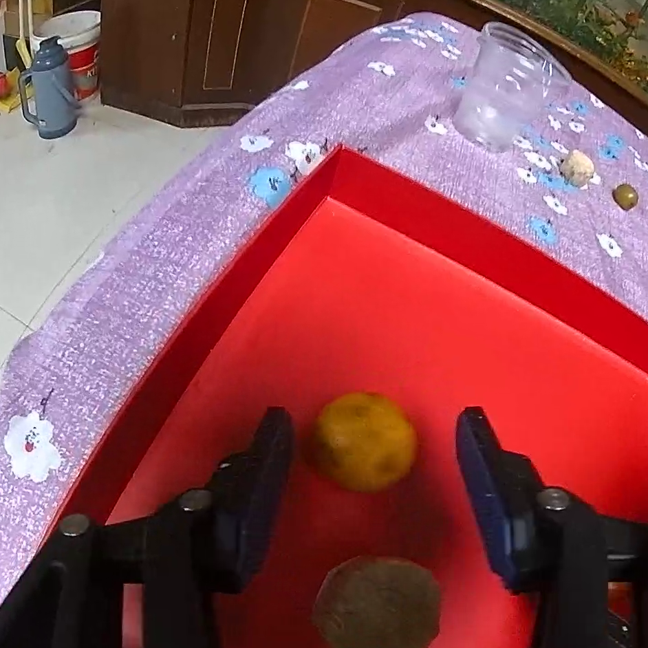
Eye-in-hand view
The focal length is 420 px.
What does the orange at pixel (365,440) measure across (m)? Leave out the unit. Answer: 0.032
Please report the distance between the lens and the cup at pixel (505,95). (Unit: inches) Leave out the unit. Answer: 10.7
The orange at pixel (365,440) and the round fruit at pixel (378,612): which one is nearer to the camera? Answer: round fruit
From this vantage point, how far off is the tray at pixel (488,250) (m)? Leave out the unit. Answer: 0.203
